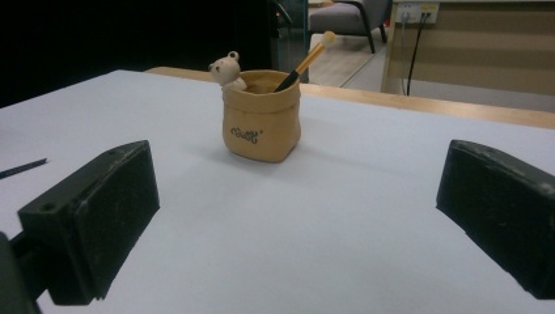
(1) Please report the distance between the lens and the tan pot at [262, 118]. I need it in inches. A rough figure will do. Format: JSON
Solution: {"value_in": 11}
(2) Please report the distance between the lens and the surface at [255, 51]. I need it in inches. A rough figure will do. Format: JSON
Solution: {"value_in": 60}
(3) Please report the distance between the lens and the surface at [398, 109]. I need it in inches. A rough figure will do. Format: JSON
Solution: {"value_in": 15}
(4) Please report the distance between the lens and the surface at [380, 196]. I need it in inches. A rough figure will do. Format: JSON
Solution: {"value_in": 10}
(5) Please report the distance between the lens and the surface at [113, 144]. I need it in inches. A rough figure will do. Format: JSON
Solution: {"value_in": 14}
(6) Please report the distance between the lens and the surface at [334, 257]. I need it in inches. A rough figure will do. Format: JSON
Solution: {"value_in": 8}
